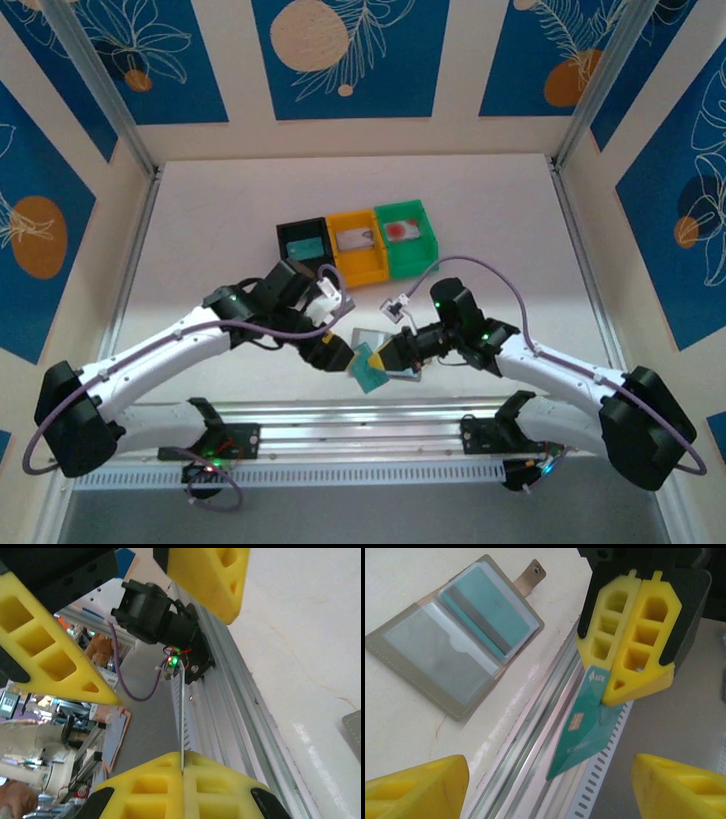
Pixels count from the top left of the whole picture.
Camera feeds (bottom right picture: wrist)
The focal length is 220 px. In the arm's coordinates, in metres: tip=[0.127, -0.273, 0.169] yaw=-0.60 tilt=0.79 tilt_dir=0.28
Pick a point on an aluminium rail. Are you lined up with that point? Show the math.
Aluminium rail: at (526, 735)
Going straight down, the gripper lands at: (546, 764)
Offset right in the image ~ 0.068 m (measured parallel to the ground, though from here the point appears left of the landing spot)
Offset up in the image ~ -0.003 m
Image right, in the arm's axes = (cos(yaw), sin(yaw)) = (cos(-0.60), sin(-0.60)) = (0.825, -0.565)
Image up, in the arm's axes = (-sin(yaw), cos(yaw)) = (0.565, 0.825)
Move = offset right * image right + offset up * image up = 0.068 * (0.825, -0.565) + (-0.003) * (0.565, 0.825) = (0.054, -0.041) m
Target = tip + move = (0.127, -0.273) + (0.054, -0.041) = (0.181, -0.314) m
Length of the move = sqrt(0.054**2 + (-0.041)**2) = 0.068 m
Lined up (within 0.02 m)? 0.068 >= 0.02, so no
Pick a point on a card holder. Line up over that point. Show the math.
Card holder: at (439, 656)
Going straight down, the gripper lands at: (546, 764)
Offset right in the image ~ -0.030 m
Offset up in the image ~ 0.075 m
Image right, in the arm's axes = (cos(yaw), sin(yaw)) = (cos(-0.60), sin(-0.60)) = (0.825, -0.565)
Image up, in the arm's axes = (-sin(yaw), cos(yaw)) = (0.565, 0.825)
Move = offset right * image right + offset up * image up = -0.030 * (0.825, -0.565) + 0.075 * (0.565, 0.825) = (0.018, 0.079) m
Target = tip + move = (0.127, -0.273) + (0.018, 0.079) = (0.145, -0.194) m
Length of the move = sqrt(0.018**2 + 0.079**2) = 0.081 m
Lined up to begin with (within 0.02 m)? 0.081 >= 0.02, so no
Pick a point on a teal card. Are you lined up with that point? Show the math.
Teal card: at (585, 728)
Going straight down, the gripper lands at: (546, 764)
Offset right in the image ~ 0.023 m
Offset up in the image ~ 0.014 m
Image right, in the arm's axes = (cos(yaw), sin(yaw)) = (cos(-0.60), sin(-0.60)) = (0.825, -0.565)
Image up, in the arm's axes = (-sin(yaw), cos(yaw)) = (0.565, 0.825)
Move = offset right * image right + offset up * image up = 0.023 * (0.825, -0.565) + 0.014 * (0.565, 0.825) = (0.027, -0.001) m
Target = tip + move = (0.127, -0.273) + (0.027, -0.001) = (0.154, -0.274) m
Length of the move = sqrt(0.027**2 + (-0.001)**2) = 0.027 m
Lined up (within 0.02 m)? 0.027 >= 0.02, so no
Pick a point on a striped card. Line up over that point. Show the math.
Striped card: at (486, 612)
Going straight down, the gripper lands at: (546, 764)
Offset right in the image ~ 0.013 m (measured parallel to the ground, though from here the point appears left of the landing spot)
Offset up in the image ~ 0.128 m
Image right, in the arm's axes = (cos(yaw), sin(yaw)) = (cos(-0.60), sin(-0.60)) = (0.825, -0.565)
Image up, in the arm's axes = (-sin(yaw), cos(yaw)) = (0.565, 0.825)
Move = offset right * image right + offset up * image up = 0.013 * (0.825, -0.565) + 0.128 * (0.565, 0.825) = (0.083, 0.098) m
Target = tip + move = (0.127, -0.273) + (0.083, 0.098) = (0.210, -0.175) m
Length of the move = sqrt(0.083**2 + 0.098**2) = 0.128 m
Lined up to begin with (within 0.02 m)? 0.128 >= 0.02, so no
